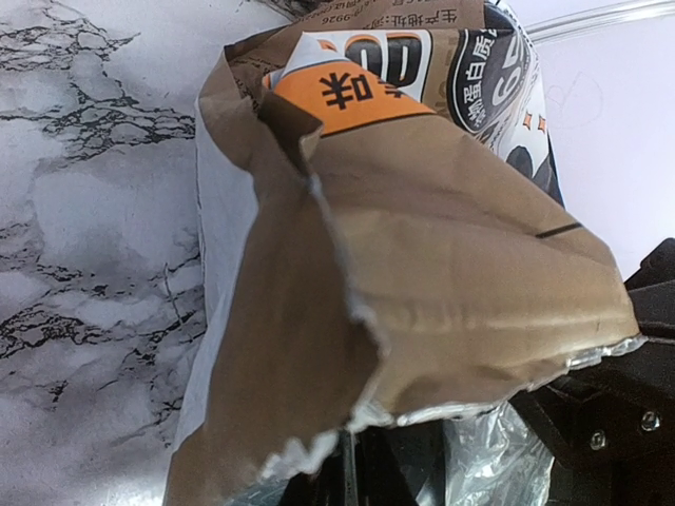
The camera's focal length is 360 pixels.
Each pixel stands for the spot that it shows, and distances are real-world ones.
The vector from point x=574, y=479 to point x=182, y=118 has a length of 20.8 centimeters.
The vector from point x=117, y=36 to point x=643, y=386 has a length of 21.1 centimeters.
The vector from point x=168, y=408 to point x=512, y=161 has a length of 22.5 centimeters.
